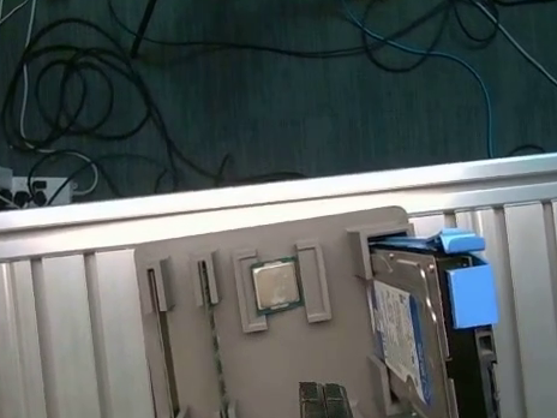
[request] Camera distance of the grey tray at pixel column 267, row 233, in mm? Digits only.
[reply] 355
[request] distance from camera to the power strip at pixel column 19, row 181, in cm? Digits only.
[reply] 115.3
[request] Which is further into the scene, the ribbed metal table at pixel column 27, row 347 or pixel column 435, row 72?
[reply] pixel column 435, row 72
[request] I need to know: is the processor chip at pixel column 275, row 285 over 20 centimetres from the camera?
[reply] yep
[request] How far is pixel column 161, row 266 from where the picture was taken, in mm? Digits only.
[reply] 332
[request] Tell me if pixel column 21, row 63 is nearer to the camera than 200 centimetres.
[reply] yep
